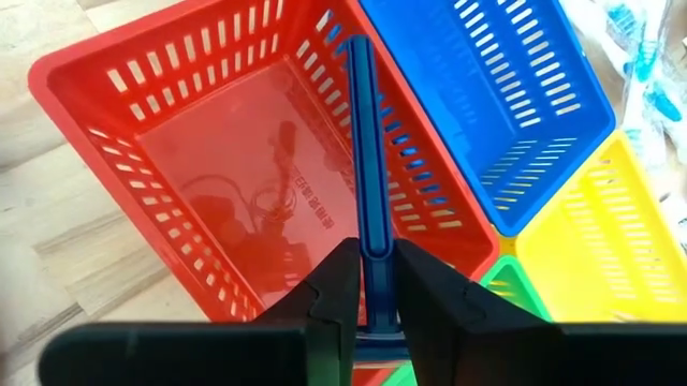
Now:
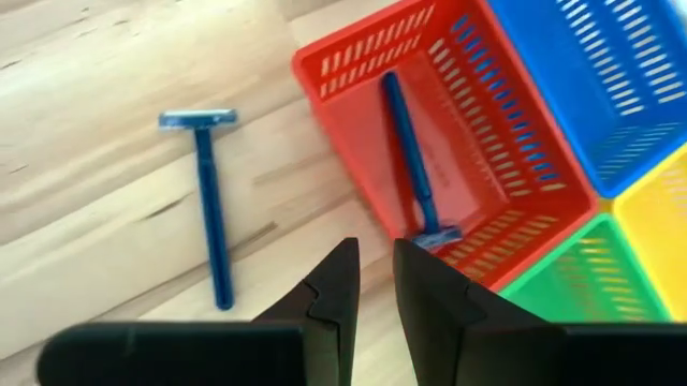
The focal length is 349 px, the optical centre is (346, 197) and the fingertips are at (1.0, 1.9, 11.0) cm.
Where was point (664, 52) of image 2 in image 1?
[559, 59]
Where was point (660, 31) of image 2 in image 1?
[553, 37]
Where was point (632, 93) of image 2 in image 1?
[530, 104]
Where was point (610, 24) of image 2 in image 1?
[503, 26]
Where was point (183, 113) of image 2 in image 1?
out of view
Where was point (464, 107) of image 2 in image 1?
[344, 126]
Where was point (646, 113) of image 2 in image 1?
[545, 125]
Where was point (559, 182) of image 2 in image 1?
[456, 219]
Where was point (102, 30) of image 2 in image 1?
out of view
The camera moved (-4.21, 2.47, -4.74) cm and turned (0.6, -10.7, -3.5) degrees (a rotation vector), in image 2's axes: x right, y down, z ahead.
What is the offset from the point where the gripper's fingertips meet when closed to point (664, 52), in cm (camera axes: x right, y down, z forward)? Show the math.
Same point in image 1: (559, 59)
Lens distortion: small
Without the rotation = (559, 59) rotated by (-0.6, 10.7, 3.5) degrees = (670, 60)
Shift in y = 60 - 52 = 8 px, too small to triangulate
Estimated depth: about 22.1 cm
Right of the camera: about 20.4 cm
Down from the camera: about -9.3 cm
From the fingertips = (right, down, depth) - fingertips = (20.4, -9.3, 22.1) - (1.0, 1.9, 11.0) = (19.4, -11.2, 11.1) cm
Would the fingertips close on that exact spot? no
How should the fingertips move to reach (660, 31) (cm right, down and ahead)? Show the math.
Same point in image 1: (553, 37)
Lens distortion: small
Without the rotation = (553, 37) rotated by (-0.6, 10.7, 3.5) degrees = (663, 35)
Shift in y = 35 - 31 = 4 px, too small to triangulate
Estimated depth: about 21.8 cm
Right of the camera: about 19.9 cm
Down from the camera: about -10.5 cm
From the fingertips = (right, down, depth) - fingertips = (19.9, -10.5, 21.8) - (1.0, 1.9, 11.0) = (18.9, -12.4, 10.8) cm
Would the fingertips close on that exact spot? no
